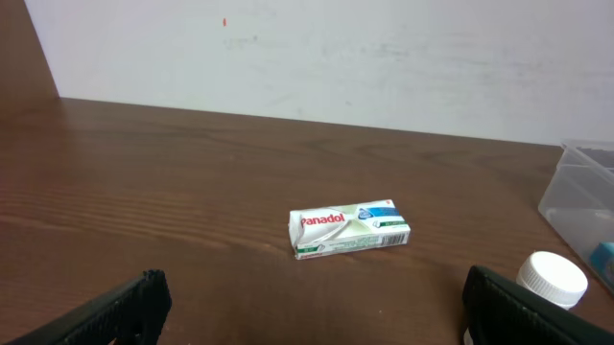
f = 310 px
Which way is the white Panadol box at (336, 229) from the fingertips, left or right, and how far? The left/right gap between the gripper fingers and the white Panadol box measures 1.1 inches to the right.
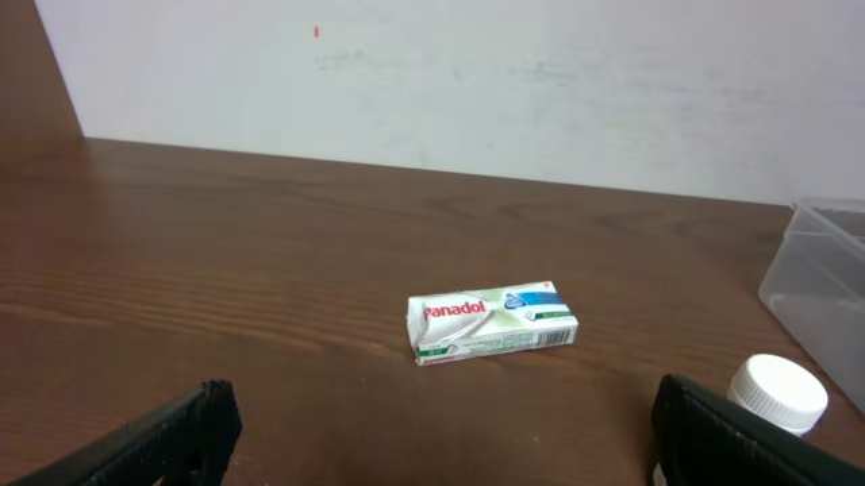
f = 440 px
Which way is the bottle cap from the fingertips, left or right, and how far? The left/right gap between the gripper fingers and the bottle cap measures 5.4 inches to the right.
